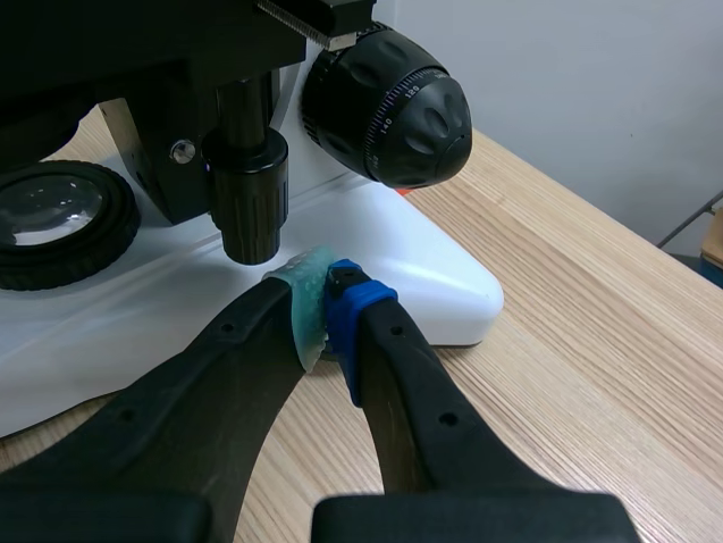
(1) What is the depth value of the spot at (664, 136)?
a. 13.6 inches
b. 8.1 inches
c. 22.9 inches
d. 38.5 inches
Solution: d.
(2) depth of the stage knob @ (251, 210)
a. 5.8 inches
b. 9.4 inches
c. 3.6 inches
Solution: a.
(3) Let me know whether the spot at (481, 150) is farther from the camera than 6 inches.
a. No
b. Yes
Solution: b.
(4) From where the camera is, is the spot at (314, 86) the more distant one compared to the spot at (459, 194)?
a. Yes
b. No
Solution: b.
